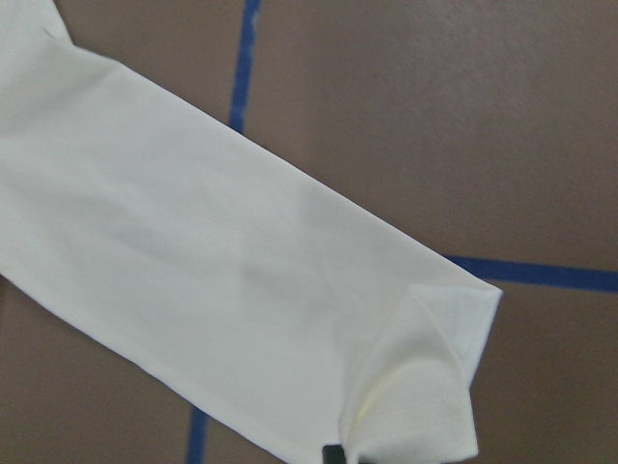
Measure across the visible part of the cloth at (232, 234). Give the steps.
Physical size ≈ 14.3 cm
Edge pixels: (146, 369), (281, 159)
Apparent size = √((281 - 146)² + (369 - 159)²) = 250 px
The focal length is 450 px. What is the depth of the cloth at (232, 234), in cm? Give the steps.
Distance from the camera = focal length · physical size / apparent size = 450 · 14.3 / 250 = 25.7 cm
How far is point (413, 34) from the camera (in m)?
0.253
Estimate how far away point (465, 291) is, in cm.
22.5
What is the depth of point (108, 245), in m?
0.270
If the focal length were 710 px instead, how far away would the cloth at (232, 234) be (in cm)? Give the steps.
Distance from the camera = focal length · physical size / apparent size = 710 · 14.3 / 250 = 40.6 cm
